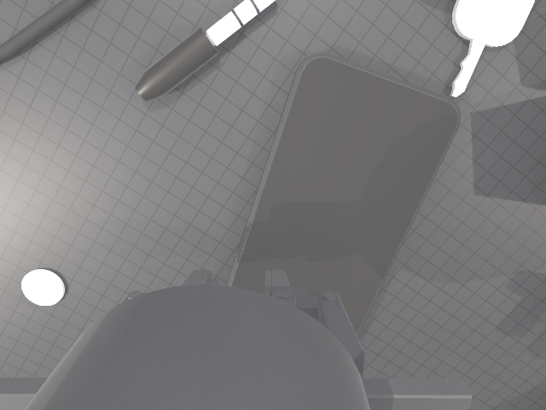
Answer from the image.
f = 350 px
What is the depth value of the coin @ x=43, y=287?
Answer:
approx. 0.168 m
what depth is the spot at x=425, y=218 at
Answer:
approx. 0.163 m
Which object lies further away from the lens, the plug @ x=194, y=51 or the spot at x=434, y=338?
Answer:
the spot at x=434, y=338
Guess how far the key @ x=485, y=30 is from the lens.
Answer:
approx. 0.136 m
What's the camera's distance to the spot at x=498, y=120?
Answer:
approx. 0.150 m
